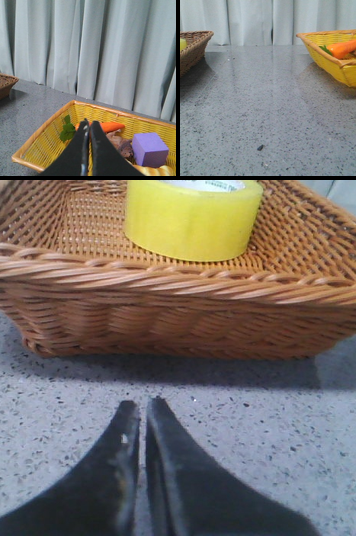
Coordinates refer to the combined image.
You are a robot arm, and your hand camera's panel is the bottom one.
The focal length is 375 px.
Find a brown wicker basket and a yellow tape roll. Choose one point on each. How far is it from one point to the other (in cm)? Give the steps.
Brown wicker basket: at (150, 303), depth: about 15.8 cm
Yellow tape roll: at (193, 213), depth: about 27.5 cm
Gap across the image: about 8.3 cm
Depth gap = 27.5 - 15.8 = 11.7 cm
Distance = sqrt(gap across the image^2 + depth gap^2) = sqrt(8.3^2 + 11.7^2) = 14.3 cm
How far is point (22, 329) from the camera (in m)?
0.181
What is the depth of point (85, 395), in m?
0.180
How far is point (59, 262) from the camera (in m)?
0.147
